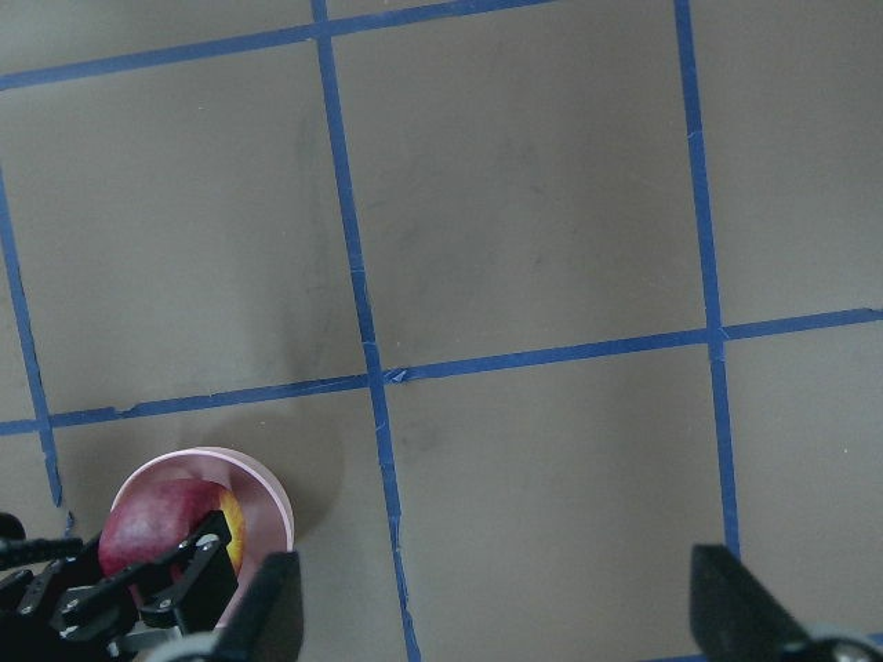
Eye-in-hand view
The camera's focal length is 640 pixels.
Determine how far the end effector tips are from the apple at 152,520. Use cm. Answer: 27.8 cm from the fingertips.
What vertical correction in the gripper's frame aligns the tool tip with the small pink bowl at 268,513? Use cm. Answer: It's 9.3 cm down in the gripper's frame.
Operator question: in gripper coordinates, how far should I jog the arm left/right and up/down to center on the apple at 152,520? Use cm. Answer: Move the gripper 18.1 cm left and 7.1 cm down.
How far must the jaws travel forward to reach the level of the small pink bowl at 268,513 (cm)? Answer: It's 26.6 cm.
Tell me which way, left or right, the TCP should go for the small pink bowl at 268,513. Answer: Left, that's it.
